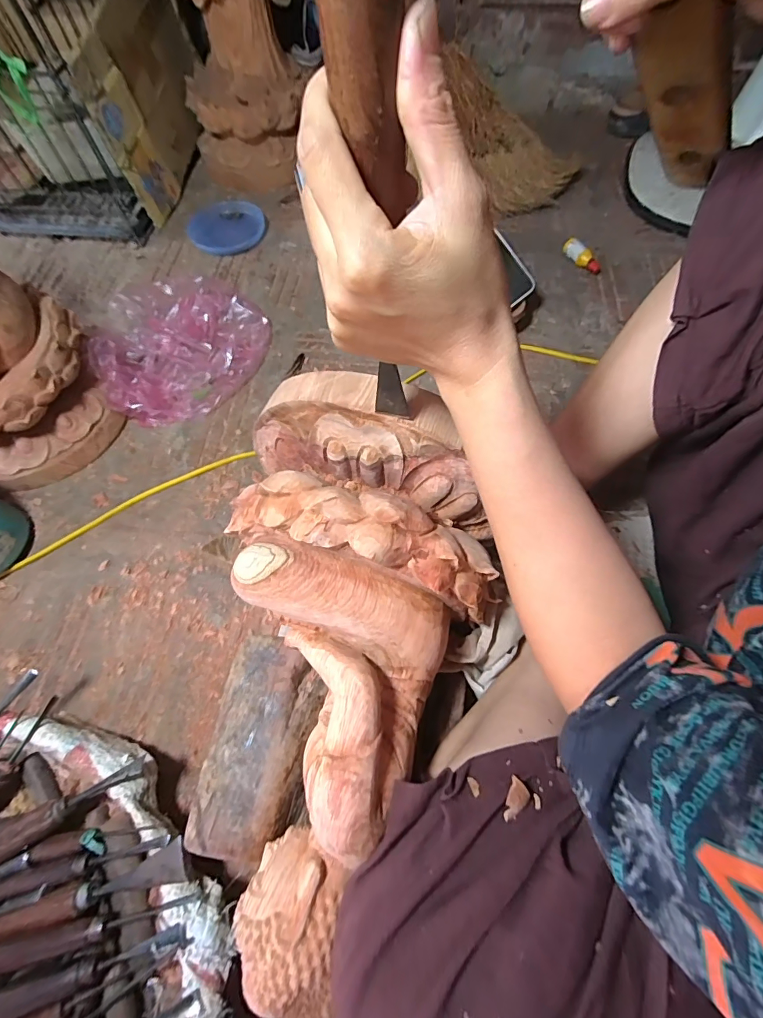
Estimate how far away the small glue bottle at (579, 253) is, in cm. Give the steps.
Opposite edges: (565, 242), (600, 273)
Real size: about 7.8 cm
Apparent size = sqrt((600 - 565)^2 + (273 - 242)^2) = 47 px
Focal length: about 420 px
Depth = focal length * real size / apparent size = 420 * 7.8 / 47 = 69.7 cm
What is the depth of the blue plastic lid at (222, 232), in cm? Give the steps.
Opposite edges: (186, 228), (267, 228)
Real size: about 15.1 cm
Apparent size = 267 - 186 = 81 px
Depth = focal length * real size / apparent size = 420 * 15.1 / 81 = 78.3 cm
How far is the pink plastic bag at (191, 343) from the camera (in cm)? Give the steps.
Opposite edges: (87, 344), (270, 344)
Real size: about 26.9 cm
Apparent size = 270 - 87 = 183 px
Depth = focal length * real size / apparent size = 420 * 26.9 / 183 = 61.7 cm
